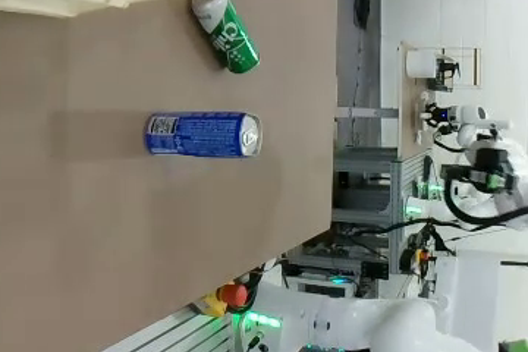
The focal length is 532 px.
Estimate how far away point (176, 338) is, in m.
0.895
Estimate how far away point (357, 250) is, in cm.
292.9
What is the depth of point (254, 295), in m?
1.094
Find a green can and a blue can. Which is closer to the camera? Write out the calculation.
Green can: pixel (226, 31), depth ≈ 67.5 cm
Blue can: pixel (204, 132), depth ≈ 56.9 cm
Depths: 56.9 < 67.5
Closer: blue can
